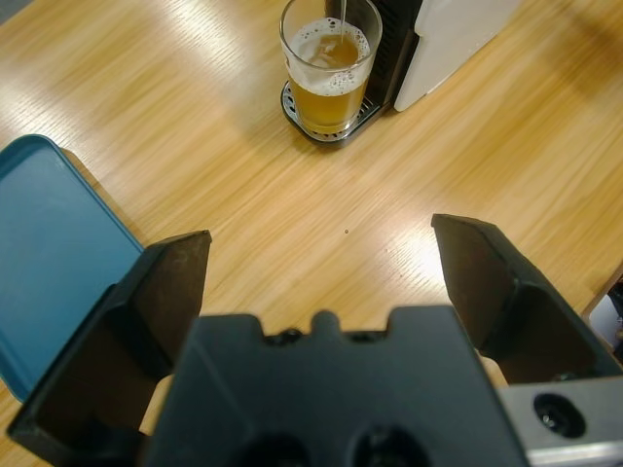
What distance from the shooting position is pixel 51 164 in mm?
293

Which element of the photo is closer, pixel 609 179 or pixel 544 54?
pixel 609 179

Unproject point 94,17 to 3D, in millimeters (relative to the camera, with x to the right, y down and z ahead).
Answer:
(-261, -274, 324)

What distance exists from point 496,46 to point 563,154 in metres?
0.146

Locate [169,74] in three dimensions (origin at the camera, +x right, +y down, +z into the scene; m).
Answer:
(-0.162, -0.195, 0.314)

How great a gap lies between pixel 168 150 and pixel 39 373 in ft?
0.809

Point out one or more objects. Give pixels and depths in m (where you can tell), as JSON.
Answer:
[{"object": "clear glass", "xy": [331, 67]}, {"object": "blue tray", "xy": [43, 253], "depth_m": 0.280}]

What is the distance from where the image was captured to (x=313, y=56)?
0.220m

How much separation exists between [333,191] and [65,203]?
0.271m

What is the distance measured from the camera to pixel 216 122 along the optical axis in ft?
1.005

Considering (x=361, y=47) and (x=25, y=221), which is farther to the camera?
(x=25, y=221)

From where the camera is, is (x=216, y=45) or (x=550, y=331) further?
(x=216, y=45)

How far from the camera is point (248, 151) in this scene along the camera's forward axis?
0.302m

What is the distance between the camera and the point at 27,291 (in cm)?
27.5

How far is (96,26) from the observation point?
32.2 cm

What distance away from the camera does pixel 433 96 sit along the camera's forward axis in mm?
317

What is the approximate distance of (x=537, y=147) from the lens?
31.0 cm

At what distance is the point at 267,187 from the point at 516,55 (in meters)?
0.325
